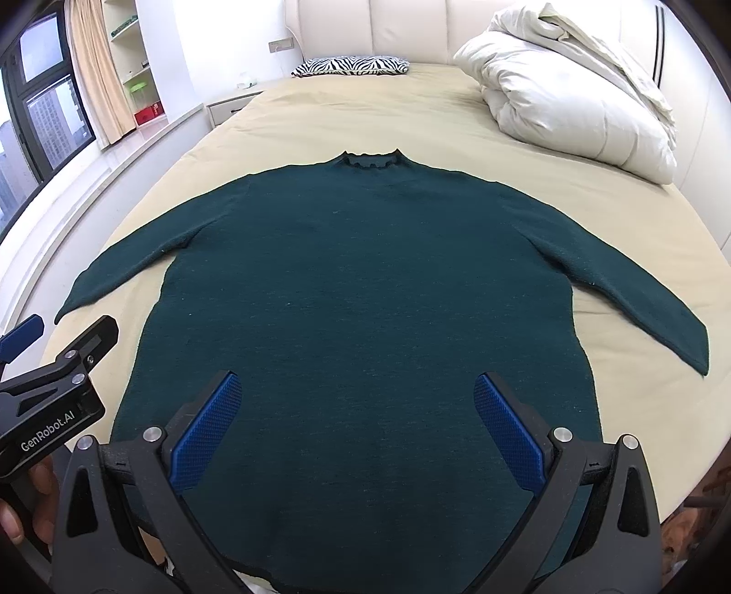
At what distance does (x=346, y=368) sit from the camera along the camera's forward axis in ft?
0.904

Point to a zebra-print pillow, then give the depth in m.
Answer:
(352, 65), 1.186 m

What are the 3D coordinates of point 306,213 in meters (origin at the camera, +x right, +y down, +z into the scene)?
(-0.080, -0.130, 0.409)

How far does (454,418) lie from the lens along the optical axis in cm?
24.0

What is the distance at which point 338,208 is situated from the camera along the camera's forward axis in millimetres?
417

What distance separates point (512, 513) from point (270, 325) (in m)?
0.310

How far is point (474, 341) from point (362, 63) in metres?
1.611

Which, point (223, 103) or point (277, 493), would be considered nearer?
point (277, 493)

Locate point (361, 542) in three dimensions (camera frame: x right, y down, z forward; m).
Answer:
(0.001, 0.201, 0.172)

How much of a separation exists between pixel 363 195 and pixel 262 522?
1.484 ft

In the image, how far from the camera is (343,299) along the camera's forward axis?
1.075ft

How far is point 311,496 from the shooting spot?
0.648 feet

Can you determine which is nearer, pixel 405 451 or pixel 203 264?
pixel 405 451

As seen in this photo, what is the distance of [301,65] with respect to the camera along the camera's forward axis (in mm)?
1305

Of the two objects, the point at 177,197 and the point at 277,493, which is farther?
the point at 177,197

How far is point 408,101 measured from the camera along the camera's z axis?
797 mm

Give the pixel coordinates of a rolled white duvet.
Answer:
[571,92]

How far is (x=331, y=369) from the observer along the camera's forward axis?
273mm

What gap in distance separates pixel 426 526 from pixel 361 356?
0.180m
